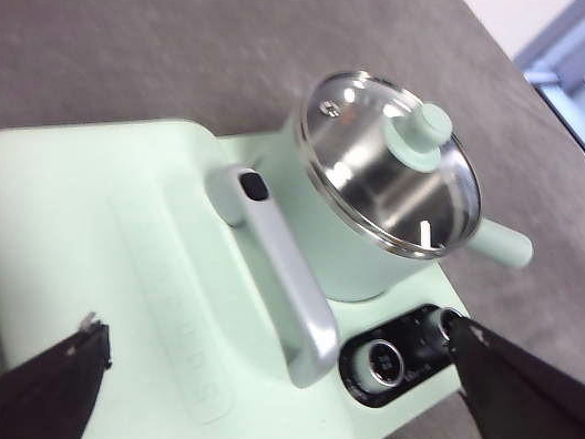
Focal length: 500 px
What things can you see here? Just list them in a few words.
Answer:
Pot with glass lid, appliance with handle and knobs, grey surface
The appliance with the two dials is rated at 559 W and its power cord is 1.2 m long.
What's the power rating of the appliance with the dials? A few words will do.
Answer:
559 W
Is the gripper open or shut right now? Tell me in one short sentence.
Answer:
The gripper is open.
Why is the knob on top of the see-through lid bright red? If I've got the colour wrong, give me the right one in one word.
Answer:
Green
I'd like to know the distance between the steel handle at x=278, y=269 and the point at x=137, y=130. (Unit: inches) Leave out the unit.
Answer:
5.5
